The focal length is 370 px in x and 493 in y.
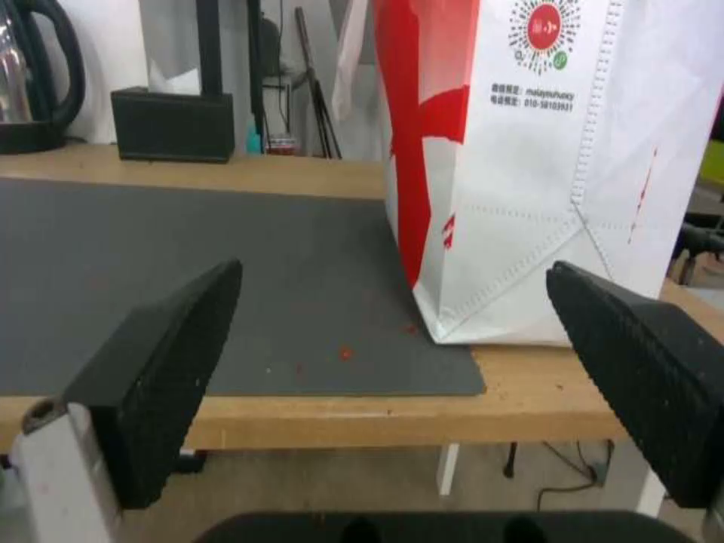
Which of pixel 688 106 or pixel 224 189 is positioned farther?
pixel 224 189

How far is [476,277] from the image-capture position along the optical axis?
0.299 metres

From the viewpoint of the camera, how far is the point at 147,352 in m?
0.075

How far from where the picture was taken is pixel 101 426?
0.215ft

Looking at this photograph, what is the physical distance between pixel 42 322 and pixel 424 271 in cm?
32.1

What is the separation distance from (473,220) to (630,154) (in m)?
0.117

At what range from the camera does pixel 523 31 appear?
0.248 meters

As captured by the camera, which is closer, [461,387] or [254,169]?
[461,387]

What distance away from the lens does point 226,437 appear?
25.0cm

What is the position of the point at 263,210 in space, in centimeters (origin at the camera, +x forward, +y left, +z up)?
(55.5, 15.1, 7.1)

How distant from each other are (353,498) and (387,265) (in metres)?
0.859

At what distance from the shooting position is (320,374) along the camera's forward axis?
28.4 centimetres

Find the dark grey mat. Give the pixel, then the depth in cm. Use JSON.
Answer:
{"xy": [151, 257], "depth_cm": 40.1}

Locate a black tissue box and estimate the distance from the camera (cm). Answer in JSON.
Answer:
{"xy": [172, 124], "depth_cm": 71.2}

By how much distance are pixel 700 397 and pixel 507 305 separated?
0.785ft

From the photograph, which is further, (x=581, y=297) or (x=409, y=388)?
(x=409, y=388)

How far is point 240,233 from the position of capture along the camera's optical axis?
1.572 ft

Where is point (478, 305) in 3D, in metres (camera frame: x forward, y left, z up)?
(0.305, -0.096, -0.020)

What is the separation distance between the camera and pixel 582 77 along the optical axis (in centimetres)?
25.1
